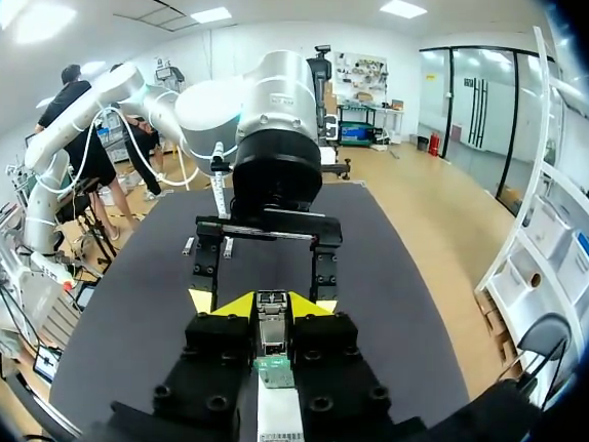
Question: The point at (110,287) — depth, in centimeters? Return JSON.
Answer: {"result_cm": 31.9}

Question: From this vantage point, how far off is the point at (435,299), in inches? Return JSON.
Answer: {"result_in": 42.4}

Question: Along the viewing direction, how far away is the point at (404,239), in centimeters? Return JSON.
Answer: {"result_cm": 155.4}

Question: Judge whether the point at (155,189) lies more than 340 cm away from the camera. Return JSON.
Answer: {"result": false}

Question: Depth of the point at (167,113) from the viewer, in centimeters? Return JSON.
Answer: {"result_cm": 34.5}

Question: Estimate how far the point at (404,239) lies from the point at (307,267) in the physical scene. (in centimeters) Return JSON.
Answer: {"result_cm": 143.6}

